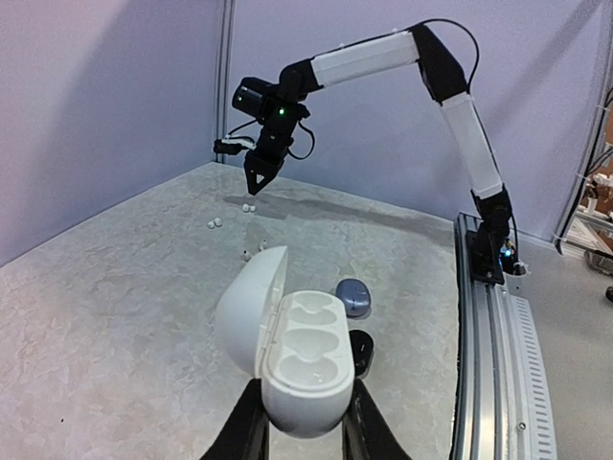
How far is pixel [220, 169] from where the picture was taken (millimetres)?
Approximately 888 mm
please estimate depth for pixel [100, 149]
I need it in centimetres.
Approximately 57.6 cm
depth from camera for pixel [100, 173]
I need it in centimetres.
Approximately 59.6 cm
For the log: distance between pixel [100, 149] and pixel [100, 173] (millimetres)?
Approximately 54 mm
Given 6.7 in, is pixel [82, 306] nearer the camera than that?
No
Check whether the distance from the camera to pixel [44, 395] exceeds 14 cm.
Yes
